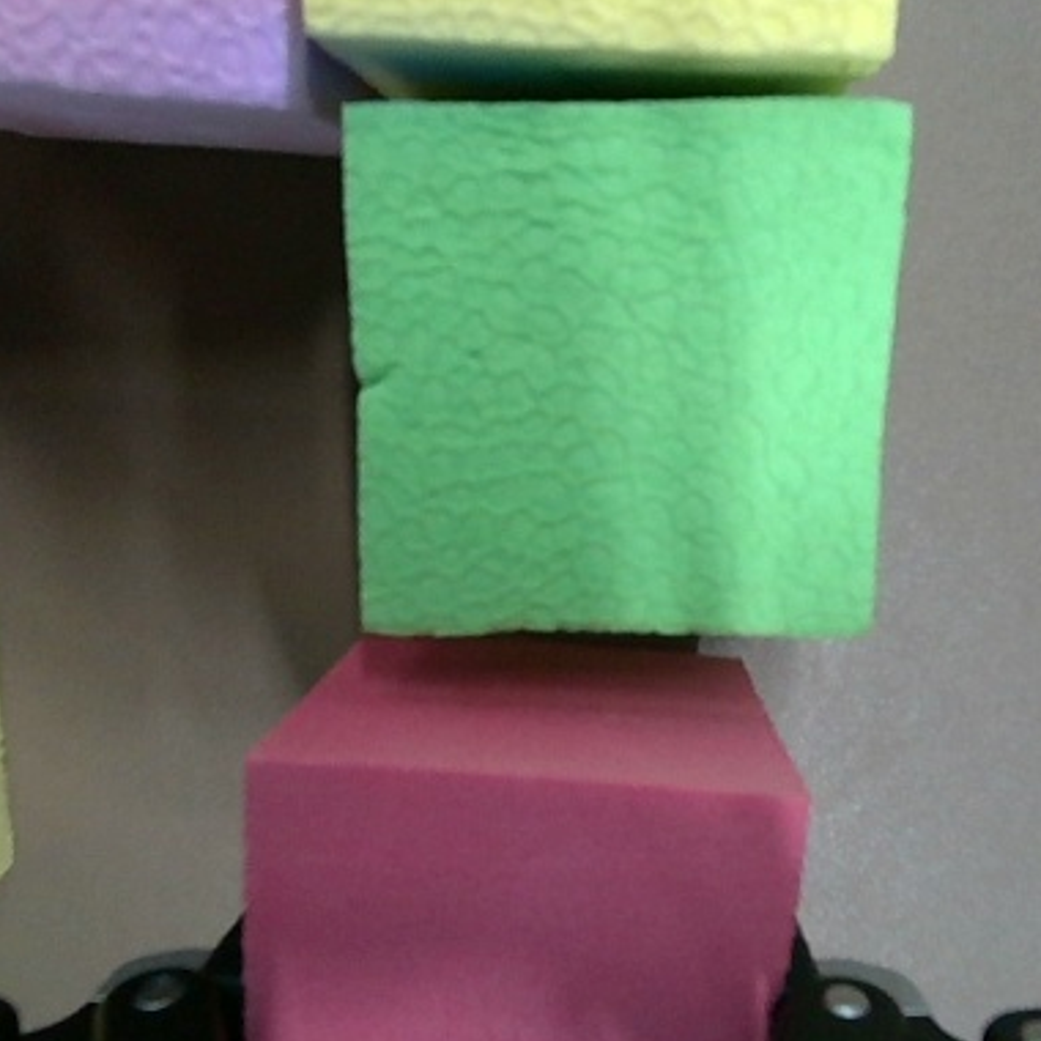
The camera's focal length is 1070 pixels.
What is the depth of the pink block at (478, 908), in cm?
11.2
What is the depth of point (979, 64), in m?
0.162
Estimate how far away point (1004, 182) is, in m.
0.166
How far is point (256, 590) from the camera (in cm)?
18.3
